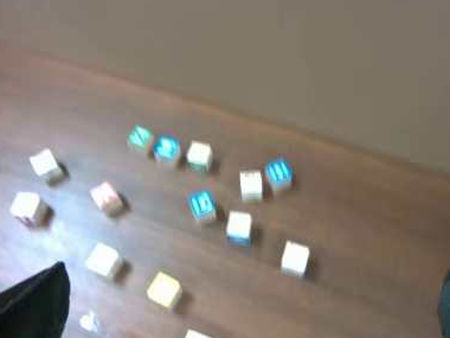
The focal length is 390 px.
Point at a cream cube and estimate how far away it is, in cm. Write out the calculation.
Position in the image: (251, 182)
Opposite edges: (251, 171), (251, 201)
Span in the image = 201 - 171 = 30 px
True span ~ 4.4 cm
Distance = focal length * true span / span in the image = 390 * 4.4 / 30 = 57.2 cm
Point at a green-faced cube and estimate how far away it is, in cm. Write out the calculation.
Position in the image: (199, 153)
Opposite edges: (196, 171), (203, 142)
Span in the image = sqrt((203 - 196)**2 + (171 - 142)**2) = 30 px
True span ~ 4.6 cm
Distance = focal length * true span / span in the image = 390 * 4.6 / 30 = 59.8 cm
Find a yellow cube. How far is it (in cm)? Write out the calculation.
Position in the image: (165, 291)
Opposite edges: (151, 283), (179, 298)
Span in the image = sqrt((179 - 151)**2 + (298 - 283)**2) = 32 px
True span ~ 4.0 cm
Distance = focal length * true span / span in the image = 390 * 4.0 / 32 = 48.8 cm
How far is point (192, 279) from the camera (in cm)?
51.2
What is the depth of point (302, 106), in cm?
60.5
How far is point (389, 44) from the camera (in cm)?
45.9
